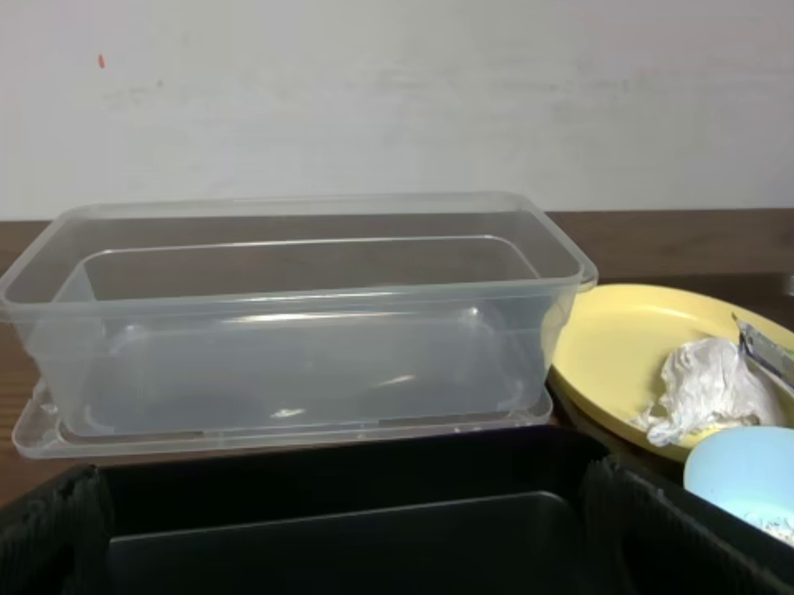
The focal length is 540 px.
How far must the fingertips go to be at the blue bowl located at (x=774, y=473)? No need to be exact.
27 centimetres in a straight line.
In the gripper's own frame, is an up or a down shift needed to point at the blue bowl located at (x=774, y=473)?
The gripper should go down.
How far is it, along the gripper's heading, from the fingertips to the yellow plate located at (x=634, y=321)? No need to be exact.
30 centimetres from the fingertips.
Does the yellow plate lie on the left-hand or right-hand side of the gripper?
I'm going with right.
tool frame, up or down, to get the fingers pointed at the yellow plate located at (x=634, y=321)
Move down.
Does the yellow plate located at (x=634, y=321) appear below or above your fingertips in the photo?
In the photo, the yellow plate located at (x=634, y=321) is above the fingertips.
